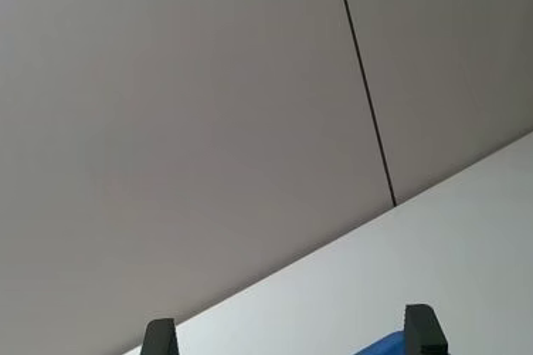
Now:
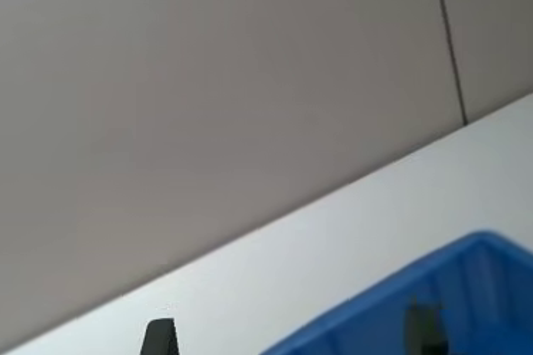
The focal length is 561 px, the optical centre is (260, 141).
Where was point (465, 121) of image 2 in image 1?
[394, 202]
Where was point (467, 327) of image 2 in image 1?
out of view
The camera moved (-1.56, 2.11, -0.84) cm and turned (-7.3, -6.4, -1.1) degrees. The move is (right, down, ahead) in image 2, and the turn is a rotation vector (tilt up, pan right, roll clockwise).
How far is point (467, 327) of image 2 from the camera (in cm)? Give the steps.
In image 1: out of view, so can't triangulate
Estimated depth ≈ 35.4 cm
